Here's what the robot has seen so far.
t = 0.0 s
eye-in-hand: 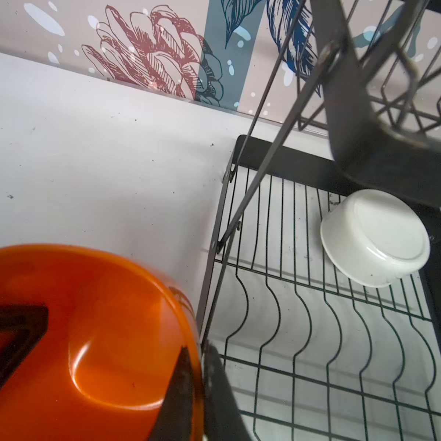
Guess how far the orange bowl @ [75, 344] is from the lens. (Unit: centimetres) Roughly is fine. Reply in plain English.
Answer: The orange bowl @ [75, 344] sits about 15 cm away.
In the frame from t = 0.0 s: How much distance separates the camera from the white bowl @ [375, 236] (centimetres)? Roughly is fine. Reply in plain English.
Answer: Around 28 cm.
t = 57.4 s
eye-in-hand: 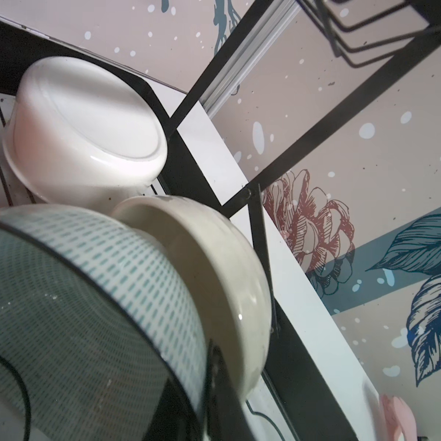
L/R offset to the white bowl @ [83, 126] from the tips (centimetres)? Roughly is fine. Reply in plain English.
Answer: I'd say 7 cm left.
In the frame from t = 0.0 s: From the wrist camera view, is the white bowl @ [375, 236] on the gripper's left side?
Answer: No
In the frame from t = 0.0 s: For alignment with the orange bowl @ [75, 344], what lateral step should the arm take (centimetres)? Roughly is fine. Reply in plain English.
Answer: 7 cm left.
